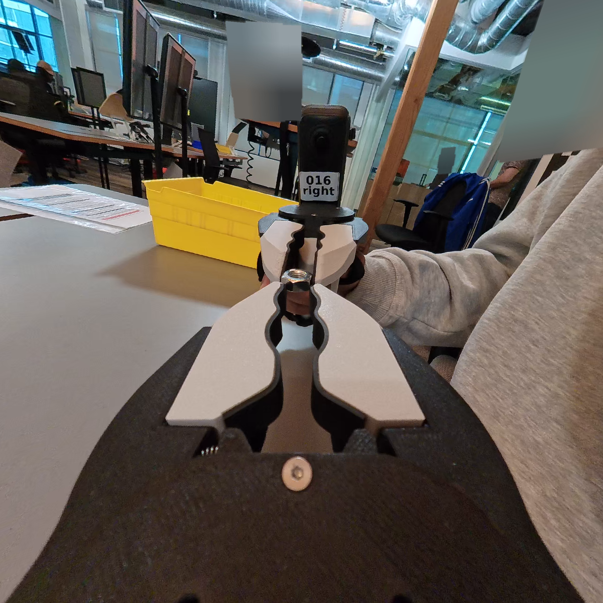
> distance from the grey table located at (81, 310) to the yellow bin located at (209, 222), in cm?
roughly 21.7 cm
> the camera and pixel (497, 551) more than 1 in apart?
yes
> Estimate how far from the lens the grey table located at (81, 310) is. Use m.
roughly 0.269 m
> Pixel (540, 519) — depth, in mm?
roughly 172 mm
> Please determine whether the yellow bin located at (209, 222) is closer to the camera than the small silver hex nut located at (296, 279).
no
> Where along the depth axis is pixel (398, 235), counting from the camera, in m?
roughly 2.188 m
